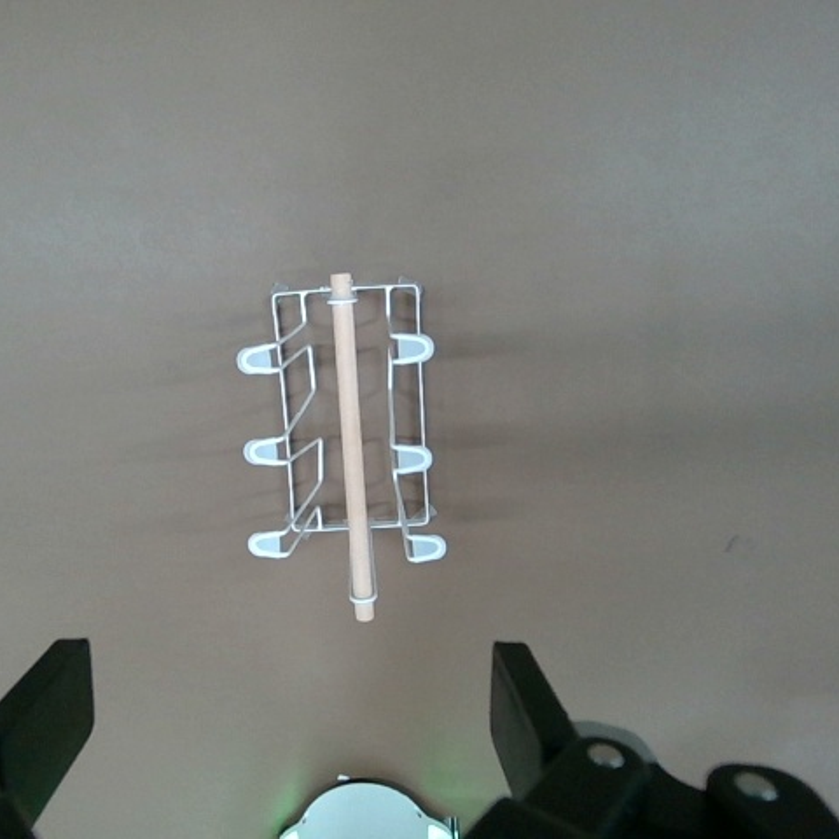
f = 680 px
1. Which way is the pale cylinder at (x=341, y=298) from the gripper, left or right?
Right
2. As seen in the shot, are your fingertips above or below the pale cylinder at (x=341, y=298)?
Below
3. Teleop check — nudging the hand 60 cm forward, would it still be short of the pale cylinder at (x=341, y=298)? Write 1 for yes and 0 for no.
0
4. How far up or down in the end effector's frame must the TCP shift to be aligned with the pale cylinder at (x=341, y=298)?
Up: 12.2 cm
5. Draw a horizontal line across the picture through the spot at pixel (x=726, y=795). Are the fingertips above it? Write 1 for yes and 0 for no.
1
